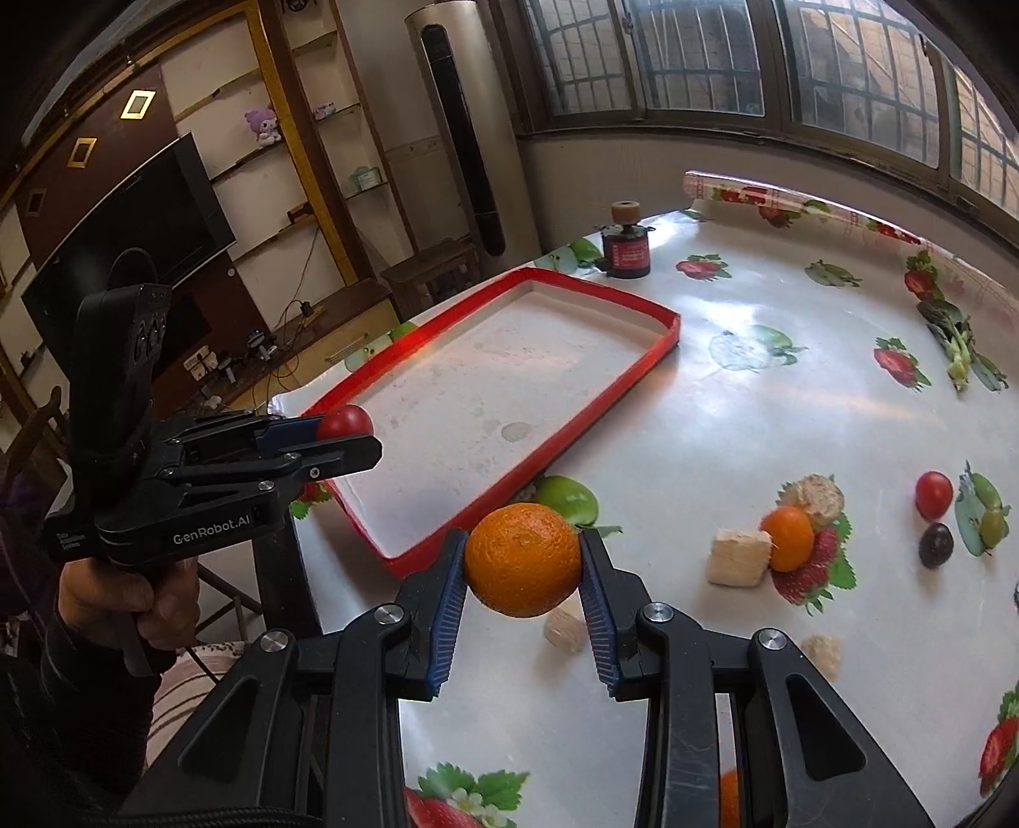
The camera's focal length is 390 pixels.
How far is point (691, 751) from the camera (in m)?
0.039
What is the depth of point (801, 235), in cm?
42.7
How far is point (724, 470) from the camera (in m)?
0.229
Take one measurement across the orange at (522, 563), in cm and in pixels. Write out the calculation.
Actual span ≈ 3.4 cm
Endpoints: (522, 502), (522, 618)
Span in the image = 618 - 502 = 116 px
